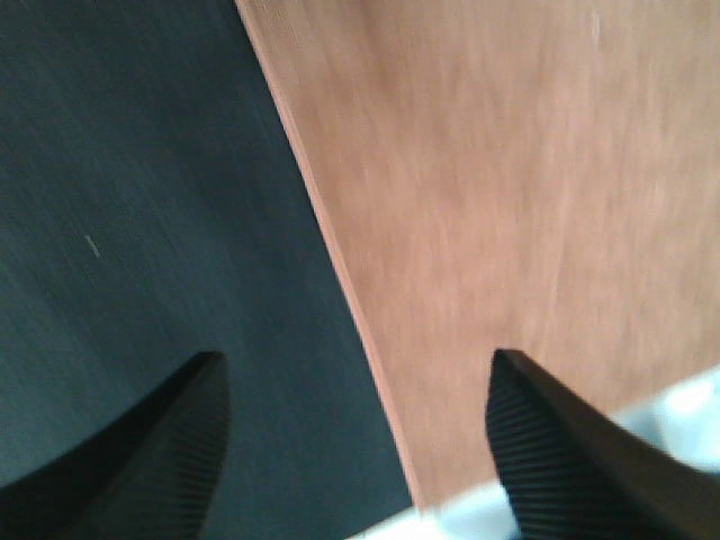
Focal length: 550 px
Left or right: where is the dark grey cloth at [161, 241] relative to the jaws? left
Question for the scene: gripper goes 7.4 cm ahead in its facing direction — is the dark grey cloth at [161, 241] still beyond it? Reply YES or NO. YES.
